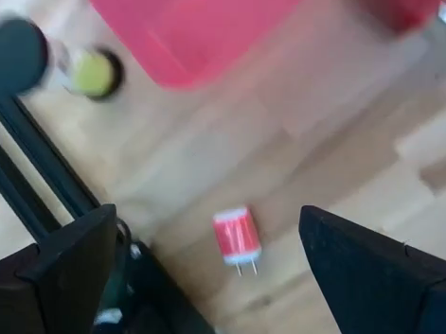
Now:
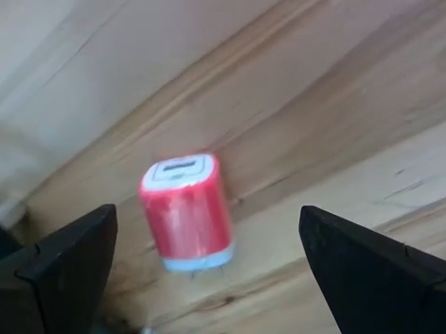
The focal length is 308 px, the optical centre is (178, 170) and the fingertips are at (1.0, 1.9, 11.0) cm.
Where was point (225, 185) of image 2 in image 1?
[255, 221]
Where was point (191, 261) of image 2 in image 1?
[238, 256]
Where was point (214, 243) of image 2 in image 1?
[249, 245]
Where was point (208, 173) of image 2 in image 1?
[244, 211]
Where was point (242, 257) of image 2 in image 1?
[271, 268]
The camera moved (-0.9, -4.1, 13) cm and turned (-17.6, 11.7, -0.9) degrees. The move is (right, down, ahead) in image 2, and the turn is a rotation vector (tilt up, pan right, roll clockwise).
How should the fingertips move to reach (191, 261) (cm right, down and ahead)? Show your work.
Same point in image 1: (238, 256)
Lens distortion: small
Corrected for the turn = (238, 256) rotated by (17.6, -11.7, 0.9) degrees = (172, 159)
Parallax in y = 159 - 261 = -102 px
Pixels from centre = 159 - 170 = -11 px
Depth = (focal length × move down - pixels from centre × move ahead) / parallax = (308 × (-4.1) - (-11) × 13) / (-102) = (-1262.8 - (-143)) / (-102) = -1119.8 / (-102) = 11.0 cm
Right of the camera = (x - centre x) × depth / focal length = (191 - 178) × 11.0 / 308 = 0.5 cm
Down from the camera = (y - centre y) × depth / focal length = (261 - 170) × 11.0 / 308 = 3.2 cm
Offset = (right, down, depth) - fingertips = (0.5, 3.2, 11.0) - (1.0, 1.9, 11.0) = (-0.5, 1.3, 0.0) cm
Between the fingers? maybe
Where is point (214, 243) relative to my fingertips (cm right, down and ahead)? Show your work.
Same point in image 1: (249, 245)
Lens distortion: small
Corrected for the turn = (249, 245) rotated by (17.6, -11.7, 0.9) degrees = (183, 149)
Parallax in y = 149 - 243 = -94 px
Pixels from centre = 149 - 170 = -21 px
Depth = (focal length × move down - pixels from centre × move ahead) / parallax = (308 × (-4.1) - (-21) × 13) / (-94) = (-1262.8 - (-273)) / (-94) = -989.8 / (-94) = 10.5 cm
Right of the camera = (x - centre x) × depth / focal length = (214 - 178) × 10.5 / 308 = 1.2 cm
Down from the camera = (y - centre y) × depth / focal length = (243 - 170) × 10.5 / 308 = 2.5 cm
Offset = (right, down, depth) - fingertips = (1.2, 2.5, 10.5) - (1.0, 1.9, 11.0) = (0.2, 0.6, -0.5) cm
Between the fingers? yes
